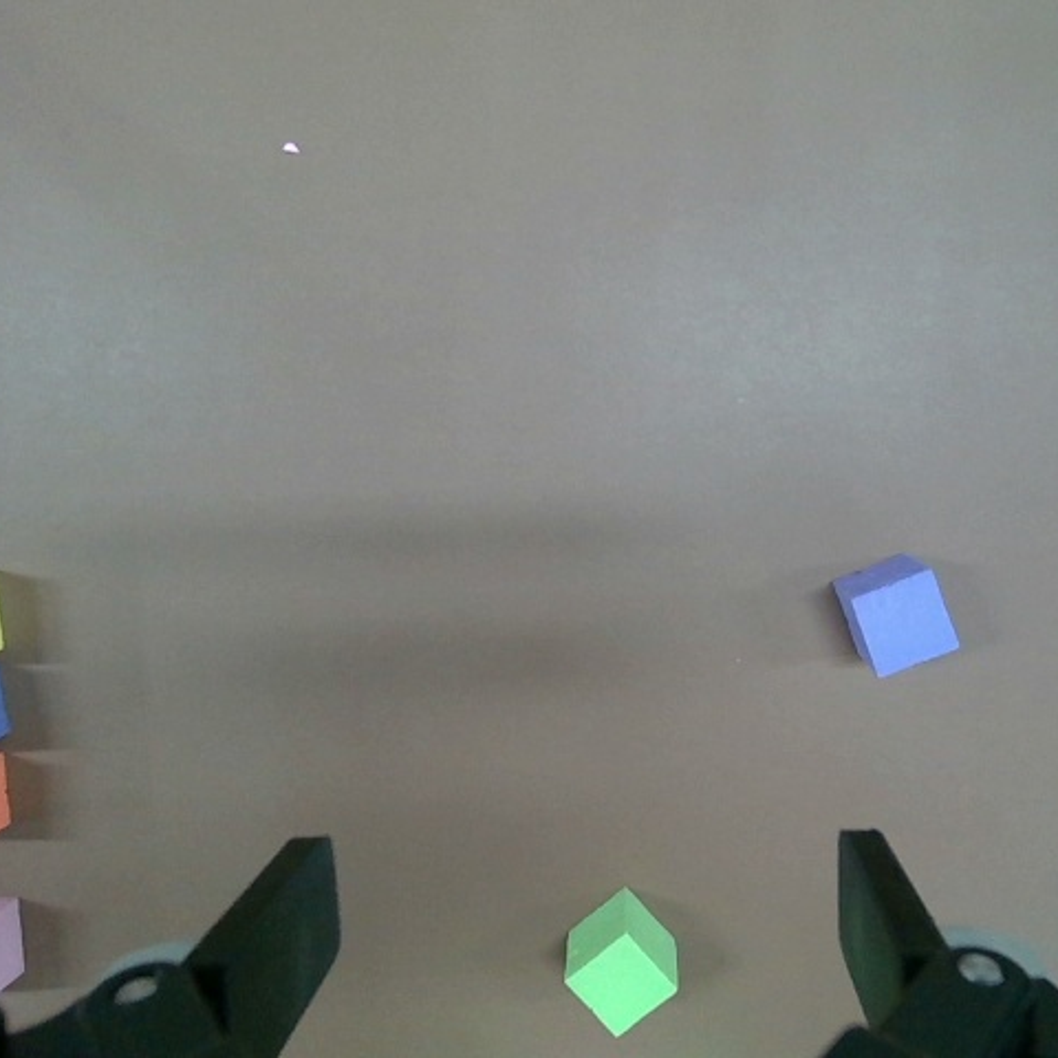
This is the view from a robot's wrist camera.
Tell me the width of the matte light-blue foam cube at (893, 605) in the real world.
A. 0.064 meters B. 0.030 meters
A

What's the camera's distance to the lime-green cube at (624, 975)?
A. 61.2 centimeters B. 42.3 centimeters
A

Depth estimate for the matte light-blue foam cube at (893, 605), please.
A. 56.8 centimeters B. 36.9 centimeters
A

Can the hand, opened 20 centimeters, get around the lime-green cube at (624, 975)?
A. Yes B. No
A

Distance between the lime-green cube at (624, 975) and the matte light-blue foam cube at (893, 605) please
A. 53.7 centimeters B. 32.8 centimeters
B

